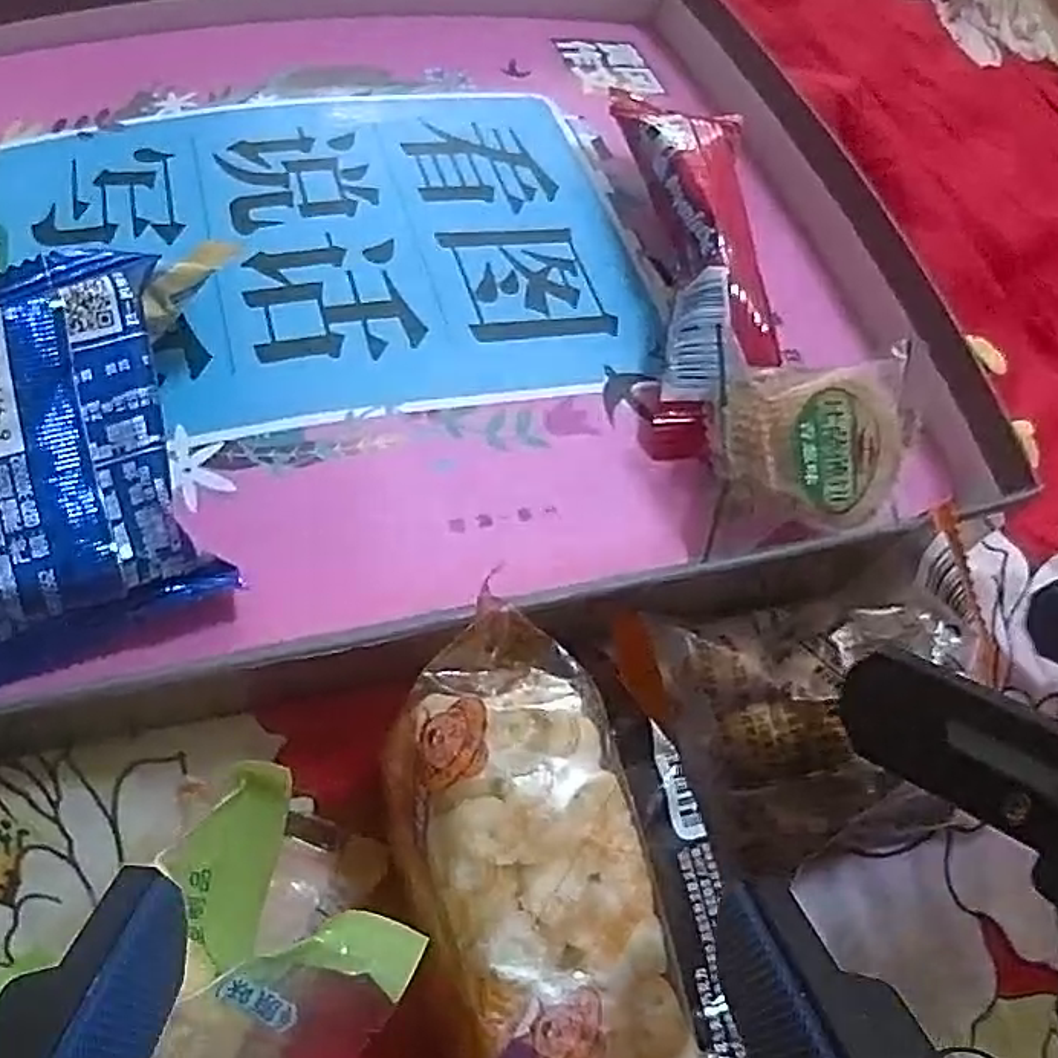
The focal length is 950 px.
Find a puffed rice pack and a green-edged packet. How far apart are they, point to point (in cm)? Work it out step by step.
Puffed rice pack: pixel (557, 937), depth ≈ 12.9 cm
Green-edged packet: pixel (234, 996), depth ≈ 11.9 cm
Offset in the image plane ≈ 4.5 cm
Depth offset = 12.9 − 11.9 = 1.0 cm
Distance = √(offset in the image plane² + depth offset²) = √(4.5² + 1.0²) = 4.6 cm
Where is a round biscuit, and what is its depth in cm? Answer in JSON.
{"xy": [821, 441], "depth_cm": 18.0}
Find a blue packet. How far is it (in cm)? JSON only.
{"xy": [19, 477], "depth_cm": 14.5}
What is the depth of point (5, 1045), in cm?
7.7
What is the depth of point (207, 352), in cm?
19.7
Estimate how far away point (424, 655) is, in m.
0.16
